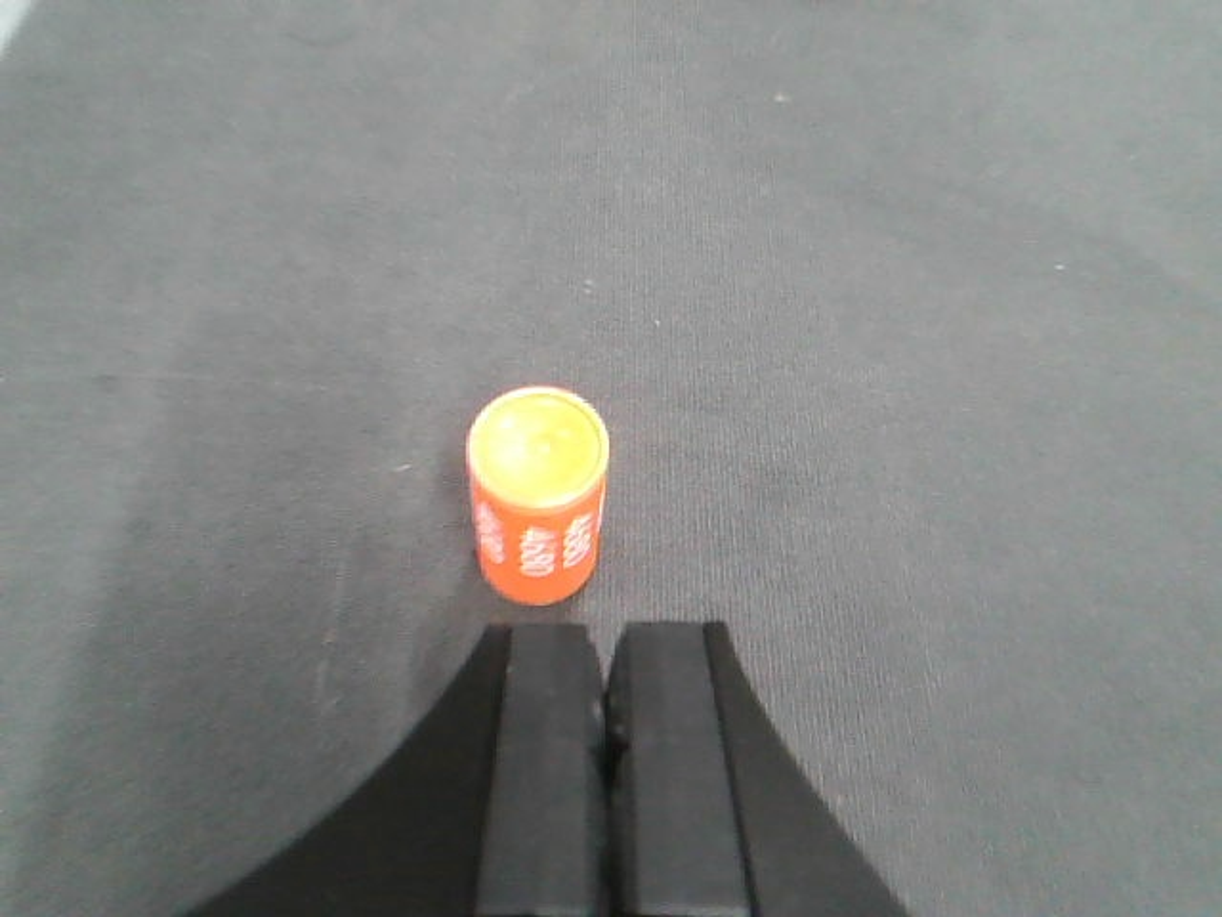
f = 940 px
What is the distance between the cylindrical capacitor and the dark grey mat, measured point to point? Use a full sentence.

Measured point to point, the cylindrical capacitor and the dark grey mat are 24.5 cm apart.

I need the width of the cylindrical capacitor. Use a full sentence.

The span of the cylindrical capacitor from edge to edge is 4.4 cm.

